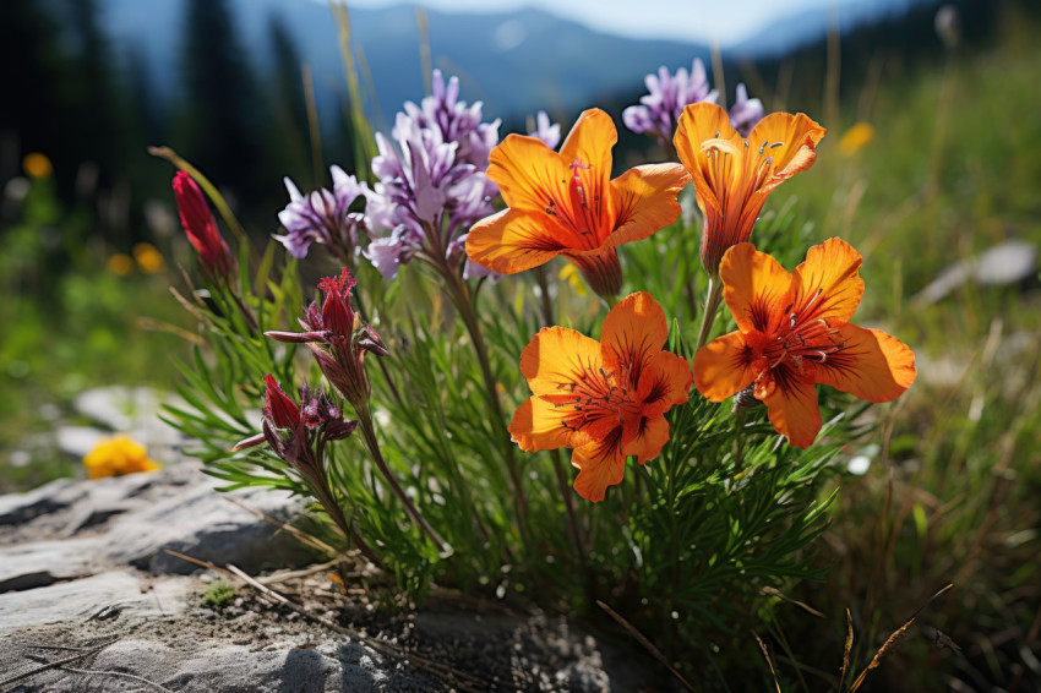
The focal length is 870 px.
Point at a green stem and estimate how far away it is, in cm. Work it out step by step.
Position in the image: (557, 454)
Opposite edges: (540, 266), (589, 596)
Span in pixels = √((589 − 540)² + (596 − 266)²) = 334 px
Physical span ≈ 10.3 cm
Depth = focal length × physical span / span in pixels = 870 × 10.3 / 334 = 26.8 cm
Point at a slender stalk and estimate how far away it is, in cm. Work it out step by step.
Position in the image: (490, 387)
Opposite edges: (446, 267), (524, 536)
Span in pixels = √((524 − 446)² + (536 − 267)²) = 280 px
Physical span ≈ 8.2 cm
Depth = focal length × physical span / span in pixels = 870 × 8.2 / 280 = 25.5 cm
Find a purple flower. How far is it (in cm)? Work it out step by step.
Position in the image: (429, 181)
Opposite edges: (392, 277), (458, 81)
Span in pixels = √((458 − 392)² + (277 − 81)²) = 207 px
Physical span ≈ 5.8 cm
Depth = focal length × physical span / span in pixels = 870 × 5.8 / 207 = 24.4 cm
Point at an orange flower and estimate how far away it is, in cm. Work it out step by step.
Position in the image: (572, 205)
Opposite edges: (474, 224), (687, 180)
Span in pixels = √((687 − 474)² + (224 − 180)²) = 217 px
Physical span ≈ 5.6 cm
Depth = focal length × physical span / span in pixels = 870 × 5.6 / 217 = 22.5 cm
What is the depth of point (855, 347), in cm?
21.1
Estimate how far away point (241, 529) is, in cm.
31.4
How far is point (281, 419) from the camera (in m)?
0.226
